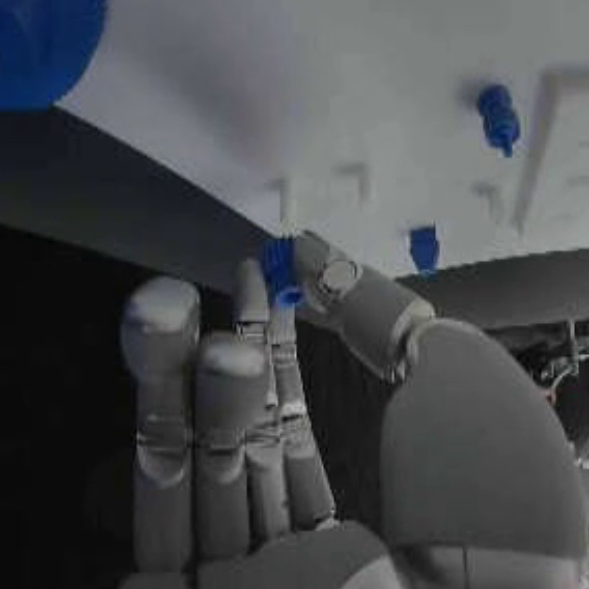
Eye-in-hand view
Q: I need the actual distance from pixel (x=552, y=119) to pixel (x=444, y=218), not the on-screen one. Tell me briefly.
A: In the real scene, pixel (x=552, y=119) and pixel (x=444, y=218) are separated by 9.6 cm, point to point.
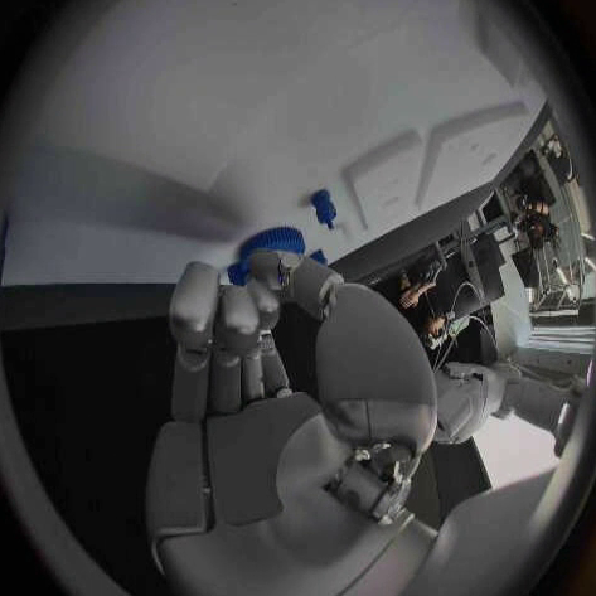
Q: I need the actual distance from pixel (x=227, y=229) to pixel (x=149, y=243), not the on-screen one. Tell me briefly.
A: In the real scene, pixel (x=227, y=229) and pixel (x=149, y=243) are separated by 5.4 cm, point to point.
